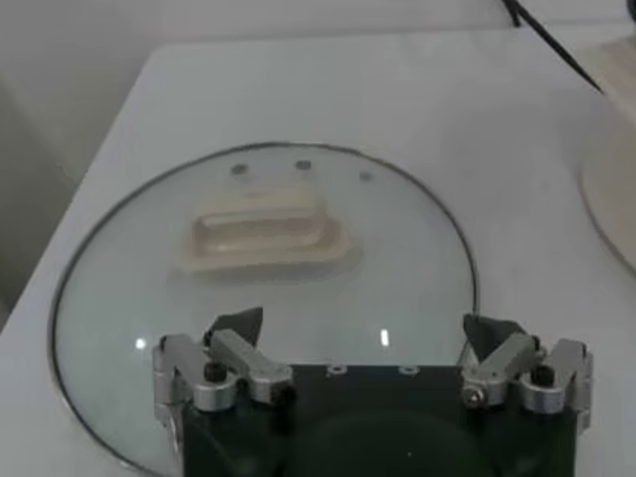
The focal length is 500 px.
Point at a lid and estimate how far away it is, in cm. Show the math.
Pixel: (299, 231)
Opposite edges: (52, 368), (448, 213)
Span in the image = √((448 − 52)² + (368 − 213)²) = 425 px
Real span ≈ 28.4 cm
Depth = focal length × real span / span in the image = 500 × 28.4 / 425 = 33.4 cm
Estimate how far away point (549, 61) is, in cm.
56.1
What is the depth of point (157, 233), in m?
0.370
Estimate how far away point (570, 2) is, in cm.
61.6
